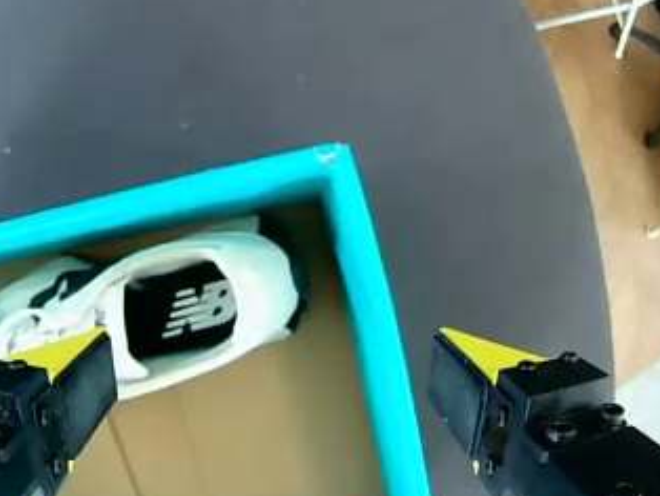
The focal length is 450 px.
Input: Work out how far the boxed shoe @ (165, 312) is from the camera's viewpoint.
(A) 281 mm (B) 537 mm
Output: A
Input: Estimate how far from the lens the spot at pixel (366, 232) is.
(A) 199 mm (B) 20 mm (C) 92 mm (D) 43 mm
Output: A
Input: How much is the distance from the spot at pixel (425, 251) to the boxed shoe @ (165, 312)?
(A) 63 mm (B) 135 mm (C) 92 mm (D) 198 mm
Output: D
